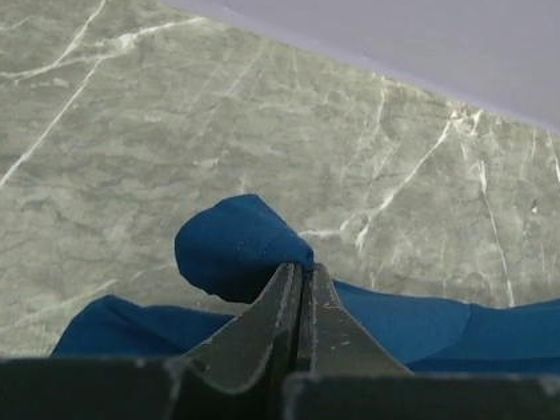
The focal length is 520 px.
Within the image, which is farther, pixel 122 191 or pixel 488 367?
pixel 488 367

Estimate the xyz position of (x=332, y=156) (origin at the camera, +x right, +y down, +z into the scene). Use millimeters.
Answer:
(41, -41, 401)

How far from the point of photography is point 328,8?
0.399 meters

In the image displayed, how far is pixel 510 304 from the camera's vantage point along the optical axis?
411mm

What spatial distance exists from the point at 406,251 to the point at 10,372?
377 mm

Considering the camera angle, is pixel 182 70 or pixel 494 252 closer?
pixel 182 70

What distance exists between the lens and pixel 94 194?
32.9 centimetres

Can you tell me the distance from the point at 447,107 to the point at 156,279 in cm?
29.9

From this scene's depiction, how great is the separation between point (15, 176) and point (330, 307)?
0.271 meters

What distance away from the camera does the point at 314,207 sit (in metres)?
0.379

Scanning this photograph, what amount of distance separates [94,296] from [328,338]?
0.818 feet

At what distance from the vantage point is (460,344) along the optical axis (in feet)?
1.202

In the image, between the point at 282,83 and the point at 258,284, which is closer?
the point at 258,284

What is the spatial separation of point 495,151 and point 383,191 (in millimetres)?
138

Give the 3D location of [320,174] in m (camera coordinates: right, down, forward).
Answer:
(0.031, -0.027, 0.391)

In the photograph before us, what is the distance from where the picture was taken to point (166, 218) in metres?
0.339

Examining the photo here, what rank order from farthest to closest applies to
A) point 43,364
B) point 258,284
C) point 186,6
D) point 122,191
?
point 186,6 → point 122,191 → point 258,284 → point 43,364

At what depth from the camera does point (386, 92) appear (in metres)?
0.443

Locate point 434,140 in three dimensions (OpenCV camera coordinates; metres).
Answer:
(0.134, -0.060, 0.443)

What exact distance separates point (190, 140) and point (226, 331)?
283 mm

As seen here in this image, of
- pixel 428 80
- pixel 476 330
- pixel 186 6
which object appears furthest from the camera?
pixel 428 80

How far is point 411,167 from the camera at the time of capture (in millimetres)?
425

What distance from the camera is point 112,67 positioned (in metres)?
0.363
